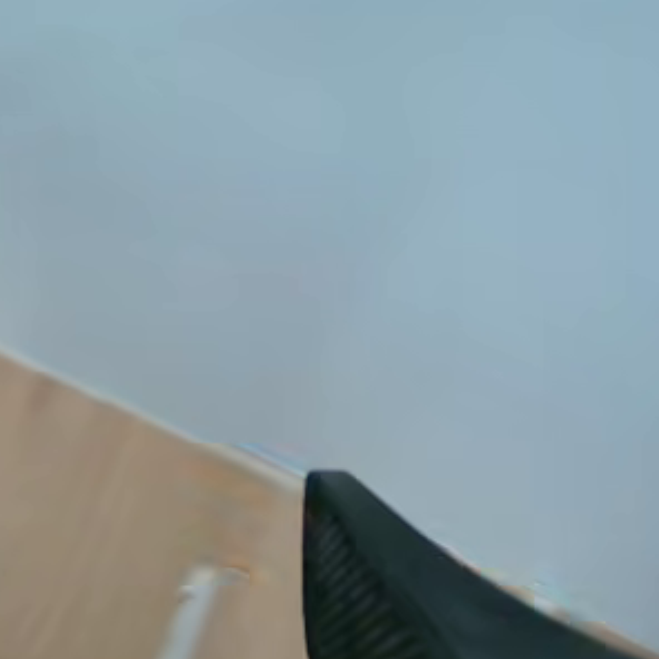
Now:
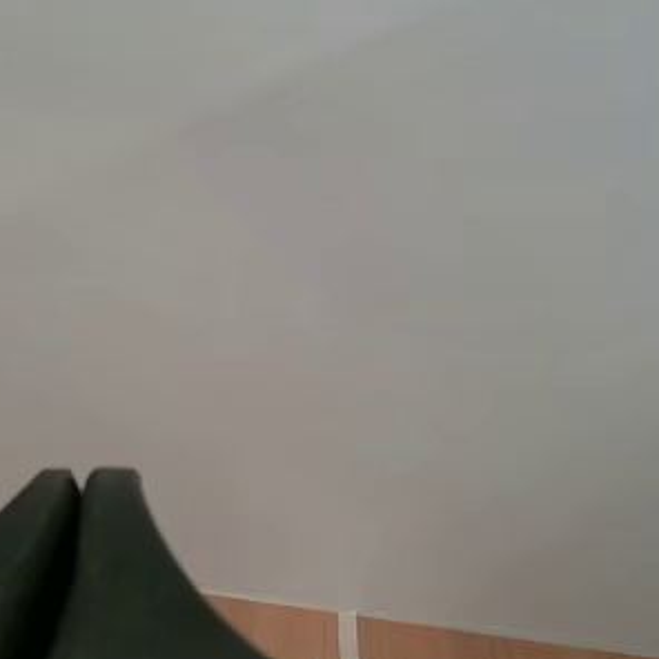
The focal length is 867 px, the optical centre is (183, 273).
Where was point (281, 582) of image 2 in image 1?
[471, 552]
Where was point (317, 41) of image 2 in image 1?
out of view
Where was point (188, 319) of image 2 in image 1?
[521, 233]
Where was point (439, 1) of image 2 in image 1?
out of view
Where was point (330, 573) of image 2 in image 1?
[540, 566]
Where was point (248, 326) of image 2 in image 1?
[611, 269]
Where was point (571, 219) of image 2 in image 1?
out of view
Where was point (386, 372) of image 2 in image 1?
out of view
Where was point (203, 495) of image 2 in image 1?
[422, 440]
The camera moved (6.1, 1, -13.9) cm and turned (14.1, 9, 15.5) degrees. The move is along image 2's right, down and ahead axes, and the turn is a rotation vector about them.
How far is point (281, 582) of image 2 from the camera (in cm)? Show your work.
Same point in image 1: (471, 552)
Lens distortion: small
Corrected for the turn = (471, 552) rotated by (-14.1, -9, -15.5) degrees = (445, 711)
Shift in x = 445 - 281 = 164 px
Pixels from centre = 445 - 183 = 262 px
Depth = (focal length * move right - pixels from centre * move ahead) / shift = (867 * 6.1 - 262 * (-13.9)) / 164 = (5288.7 - (-3641.8)) / 164 = 8930.5 / 164 = 54.5 cm
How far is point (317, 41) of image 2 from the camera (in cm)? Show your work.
Same point in image 1: out of view, so can't triangulate
Depth: about 32.6 cm
